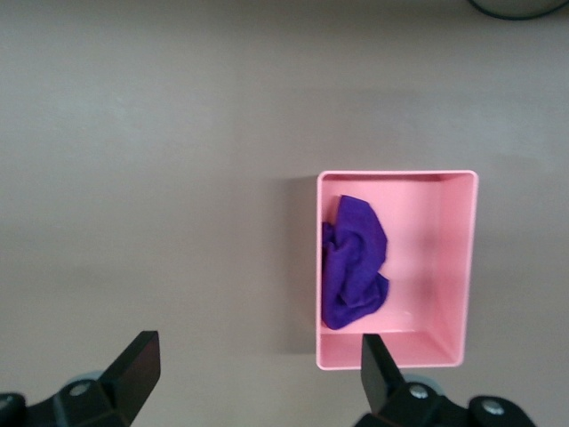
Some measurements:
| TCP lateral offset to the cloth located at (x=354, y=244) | 13 centimetres right |
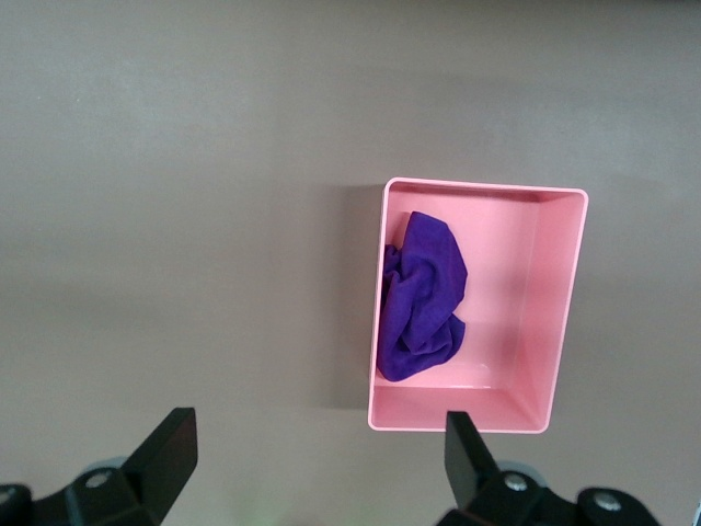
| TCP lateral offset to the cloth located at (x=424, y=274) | 11 centimetres right |
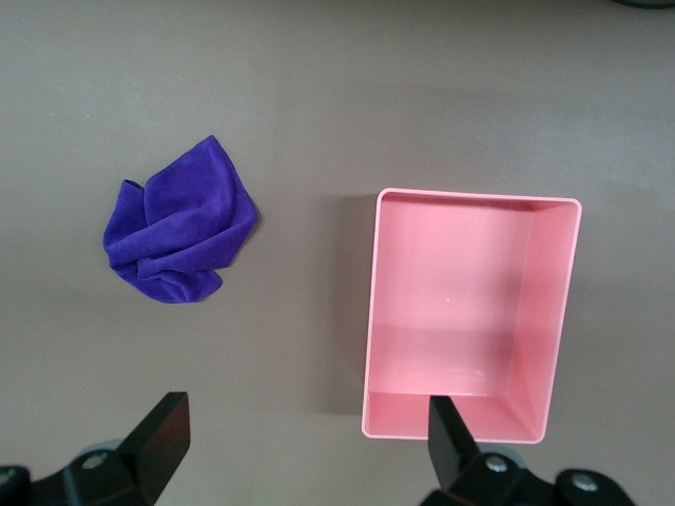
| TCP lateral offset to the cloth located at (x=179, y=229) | 20 centimetres left |
